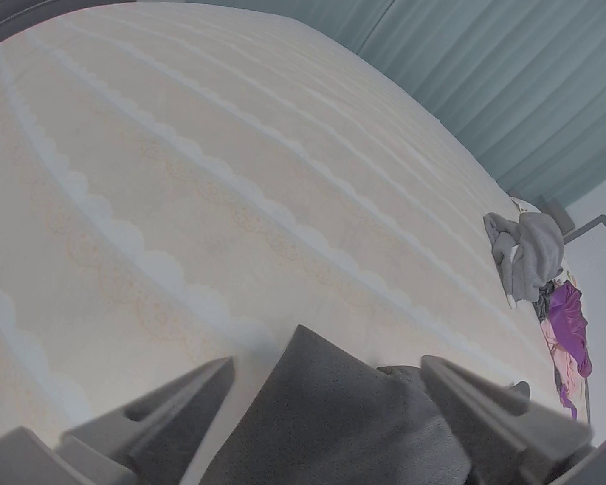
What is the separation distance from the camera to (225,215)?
0.14 m

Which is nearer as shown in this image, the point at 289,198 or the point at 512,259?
the point at 289,198

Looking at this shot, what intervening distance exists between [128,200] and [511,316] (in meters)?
0.46

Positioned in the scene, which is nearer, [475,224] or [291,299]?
[291,299]

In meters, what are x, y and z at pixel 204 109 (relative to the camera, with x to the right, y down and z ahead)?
(-0.092, -0.122, 0.179)

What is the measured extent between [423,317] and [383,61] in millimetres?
1455

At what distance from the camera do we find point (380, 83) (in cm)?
61.3

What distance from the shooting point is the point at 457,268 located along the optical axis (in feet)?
0.72

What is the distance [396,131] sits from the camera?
0.37 m

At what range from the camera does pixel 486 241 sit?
31.2 cm

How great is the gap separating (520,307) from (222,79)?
22.55 inches

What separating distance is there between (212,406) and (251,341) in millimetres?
36

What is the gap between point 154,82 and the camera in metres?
0.17

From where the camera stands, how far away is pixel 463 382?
5.8 centimetres

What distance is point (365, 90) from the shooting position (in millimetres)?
446

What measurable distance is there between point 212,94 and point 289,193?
0.473 feet

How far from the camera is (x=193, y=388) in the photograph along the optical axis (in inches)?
2.63

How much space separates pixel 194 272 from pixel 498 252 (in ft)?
1.39

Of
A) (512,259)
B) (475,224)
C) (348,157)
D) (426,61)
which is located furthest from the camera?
(426,61)

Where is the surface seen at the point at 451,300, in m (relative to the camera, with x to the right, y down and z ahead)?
(0.148, 0.058, 0.185)

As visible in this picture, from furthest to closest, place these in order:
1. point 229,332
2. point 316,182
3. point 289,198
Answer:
point 316,182, point 289,198, point 229,332

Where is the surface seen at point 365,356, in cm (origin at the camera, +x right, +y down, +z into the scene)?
(3.8, 7.0, 12.2)

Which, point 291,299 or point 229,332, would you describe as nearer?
point 229,332
